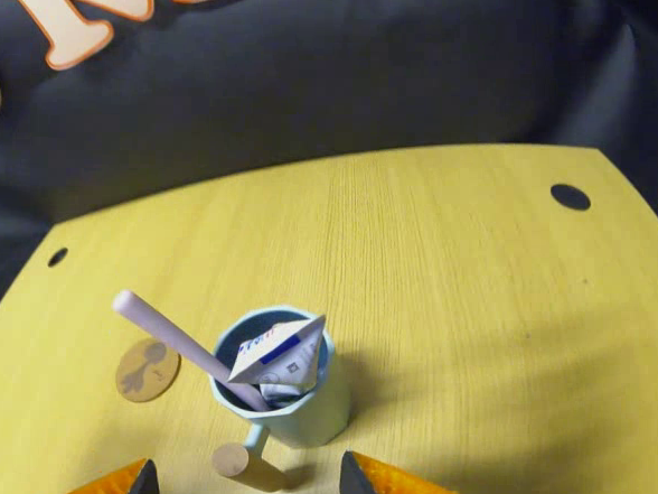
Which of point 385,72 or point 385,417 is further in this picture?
point 385,72

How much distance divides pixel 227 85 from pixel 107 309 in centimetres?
38.7

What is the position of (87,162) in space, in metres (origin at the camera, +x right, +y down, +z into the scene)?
(-0.407, -0.193, 0.518)

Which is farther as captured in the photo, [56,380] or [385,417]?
[56,380]

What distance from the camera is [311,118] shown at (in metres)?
0.498

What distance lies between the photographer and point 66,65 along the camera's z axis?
14.29 inches

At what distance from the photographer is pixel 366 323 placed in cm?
30.7

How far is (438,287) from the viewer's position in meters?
0.322

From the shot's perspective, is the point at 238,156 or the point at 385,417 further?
the point at 238,156

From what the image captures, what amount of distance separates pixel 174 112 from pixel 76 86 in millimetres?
169

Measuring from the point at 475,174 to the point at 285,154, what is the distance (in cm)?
28.2

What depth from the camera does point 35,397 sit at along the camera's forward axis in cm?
29.4

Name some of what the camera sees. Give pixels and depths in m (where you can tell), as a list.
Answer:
- pale blue cup [301, 409]: 0.166 m
- white toothpaste tube [279, 353]: 0.138 m
- round brown coaster [146, 370]: 0.303 m
- yellow desktop [491, 324]: 0.281 m
- pale pink toothbrush [184, 343]

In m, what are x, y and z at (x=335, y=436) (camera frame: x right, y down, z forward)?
(0.011, 0.156, 0.231)

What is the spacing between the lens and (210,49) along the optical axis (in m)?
0.400

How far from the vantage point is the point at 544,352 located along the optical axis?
0.818ft

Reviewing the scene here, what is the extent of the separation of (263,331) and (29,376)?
0.383 meters

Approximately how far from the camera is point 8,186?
510 millimetres
